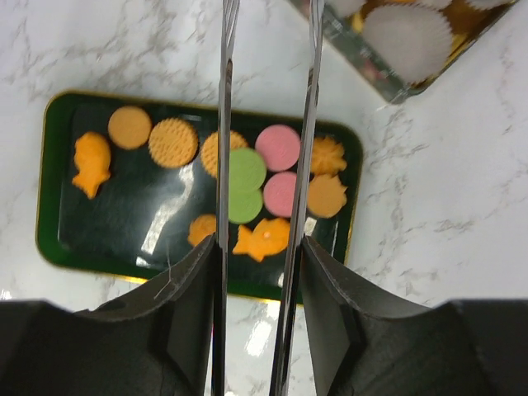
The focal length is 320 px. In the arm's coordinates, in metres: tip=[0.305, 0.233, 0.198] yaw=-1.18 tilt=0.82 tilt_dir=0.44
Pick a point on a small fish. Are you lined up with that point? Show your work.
Small fish: pixel (261, 242)
Spot straight below the gripper: (269, 212)
Gap right in the image: about -0.008 m
Gap up in the image: about -0.030 m
Image right, in the arm's axes = (cos(yaw), sin(yaw)) = (cos(-1.18), sin(-1.18)) = (0.381, -0.925)
Image up, in the arm's axes = (-sin(yaw), cos(yaw)) = (0.925, 0.381)
Move = gap right * image right + gap up * image up = -0.008 * (0.381, -0.925) + (-0.030) * (0.925, 0.381) = (-0.031, -0.004) m
Goal = tip + move = (0.305, 0.233) + (-0.031, -0.004) = (0.274, 0.229) m
Length of the move = sqrt((-0.031)^2 + (-0.004)^2) = 0.031 m
Lined up (within 0.02 m)? 0.031 >= 0.02, so no
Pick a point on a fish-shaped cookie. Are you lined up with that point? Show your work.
Fish-shaped cookie: pixel (92, 148)
Spot straight below the gripper: (269, 212)
Gap right in the image: about -0.175 m
Gap up in the image: about 0.063 m
Image right, in the arm's axes = (cos(yaw), sin(yaw)) = (cos(-1.18), sin(-1.18)) = (0.381, -0.925)
Image up, in the arm's axes = (-sin(yaw), cos(yaw)) = (0.925, 0.381)
Move = gap right * image right + gap up * image up = -0.175 * (0.381, -0.925) + 0.063 * (0.925, 0.381) = (-0.008, 0.186) m
Goal = tip + move = (0.305, 0.233) + (-0.008, 0.186) = (0.297, 0.419) m
Length of the move = sqrt((-0.008)^2 + 0.186^2) = 0.186 m
Lined up (within 0.02 m)? 0.186 >= 0.02, so no
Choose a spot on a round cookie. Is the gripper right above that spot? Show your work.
Round cookie: pixel (129, 124)
Spot straight below the gripper: (269, 212)
Gap right in the image: about -0.141 m
Gap up in the image: about 0.088 m
Image right, in the arm's axes = (cos(yaw), sin(yaw)) = (cos(-1.18), sin(-1.18)) = (0.381, -0.925)
Image up, in the arm's axes = (-sin(yaw), cos(yaw)) = (0.925, 0.381)
Move = gap right * image right + gap up * image up = -0.141 * (0.381, -0.925) + 0.088 * (0.925, 0.381) = (0.028, 0.164) m
Goal = tip + move = (0.305, 0.233) + (0.028, 0.164) = (0.333, 0.397) m
Length of the move = sqrt(0.028^2 + 0.164^2) = 0.166 m
Lined up (within 0.02 m)? 0.166 >= 0.02, so no
